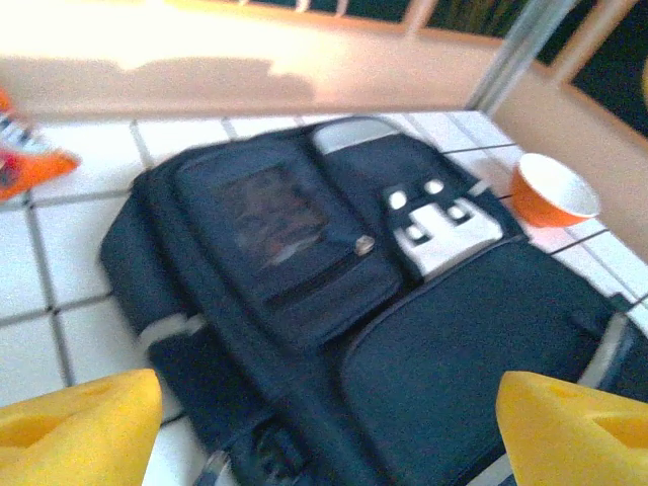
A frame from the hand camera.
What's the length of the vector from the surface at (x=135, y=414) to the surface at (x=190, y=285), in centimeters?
They're about 17.6 centimeters apart.
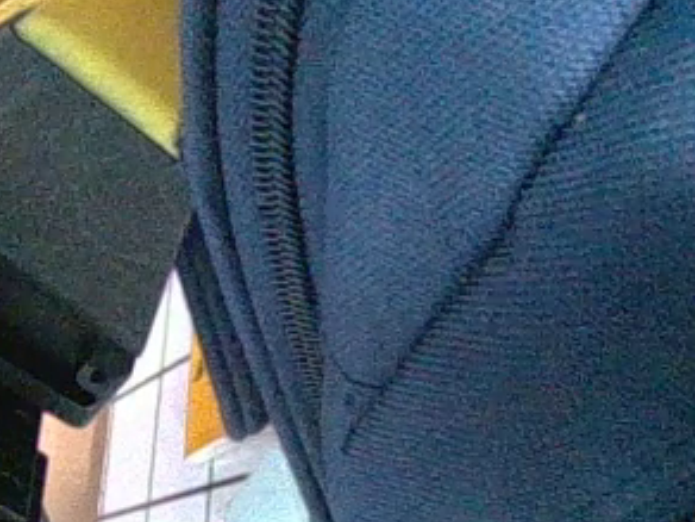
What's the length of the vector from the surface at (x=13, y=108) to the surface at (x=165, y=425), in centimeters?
They're about 54.7 centimeters apart.
